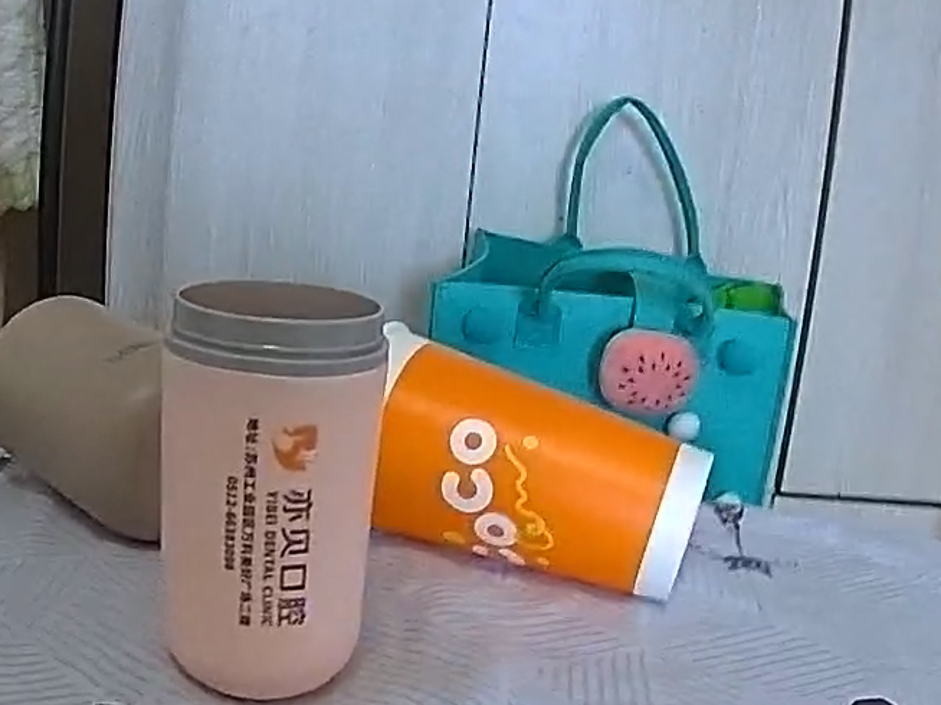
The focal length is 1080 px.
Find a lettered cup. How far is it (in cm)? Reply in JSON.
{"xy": [265, 498], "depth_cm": 27.0}
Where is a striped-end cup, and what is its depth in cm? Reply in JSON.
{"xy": [546, 505], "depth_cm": 37.8}
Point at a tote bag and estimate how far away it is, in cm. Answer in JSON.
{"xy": [617, 361], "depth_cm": 81.0}
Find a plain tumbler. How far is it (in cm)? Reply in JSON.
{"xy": [78, 412], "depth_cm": 37.0}
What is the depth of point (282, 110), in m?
0.95
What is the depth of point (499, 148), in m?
0.97
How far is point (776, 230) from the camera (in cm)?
100.6
